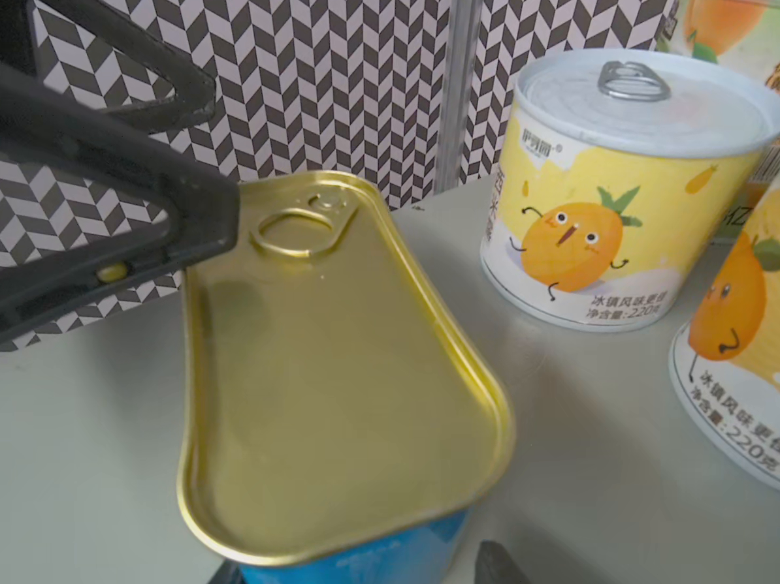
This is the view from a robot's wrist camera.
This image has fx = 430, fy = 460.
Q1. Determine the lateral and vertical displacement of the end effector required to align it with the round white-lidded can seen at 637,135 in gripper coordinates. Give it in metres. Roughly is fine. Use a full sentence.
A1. Aligning the claw with the round white-lidded can seen at 637,135 in gripper coordinates takes 0.08 m right and 0.08 m up.

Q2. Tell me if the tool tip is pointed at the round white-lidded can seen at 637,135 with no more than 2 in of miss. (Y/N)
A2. N.

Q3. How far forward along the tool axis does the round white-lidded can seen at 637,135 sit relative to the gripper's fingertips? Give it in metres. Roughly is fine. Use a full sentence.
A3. Along the tool axis, the round white-lidded can seen at 637,135 sits beyond the tool tip by 0.07 m.

